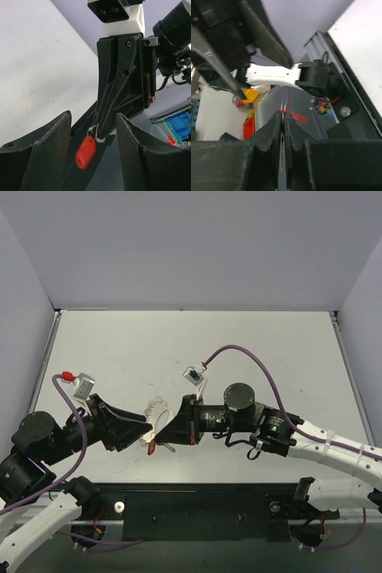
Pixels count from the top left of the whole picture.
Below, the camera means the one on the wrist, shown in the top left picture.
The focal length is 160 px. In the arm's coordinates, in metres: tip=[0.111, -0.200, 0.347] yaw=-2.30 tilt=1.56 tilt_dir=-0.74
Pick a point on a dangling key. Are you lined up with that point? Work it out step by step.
Dangling key: pixel (86, 152)
Spot straight below the gripper: (2, 173)
Offset right in the image ≈ 0.021 m
Offset up in the image ≈ -0.021 m (as if seen from straight overhead; perspective puts the point's pixel above the landing spot)
Image right, in the arm's axes = (cos(yaw), sin(yaw)) = (cos(-2.30), sin(-2.30)) = (-0.666, -0.746)
Image up, in the arm's axes = (-sin(yaw), cos(yaw)) = (0.746, -0.666)
Move = offset right · image right + offset up · image up = 0.021 · (-0.666, -0.746) + (-0.021) · (0.746, -0.666) = (-0.030, -0.002) m
Target = tip + move = (0.111, -0.200) + (-0.030, -0.002) = (0.081, -0.202) m
Distance to move = √((-0.030)² + (-0.002)²) = 0.030 m
Lined up (within 0.02 m)? 0.030 ≥ 0.02, so no
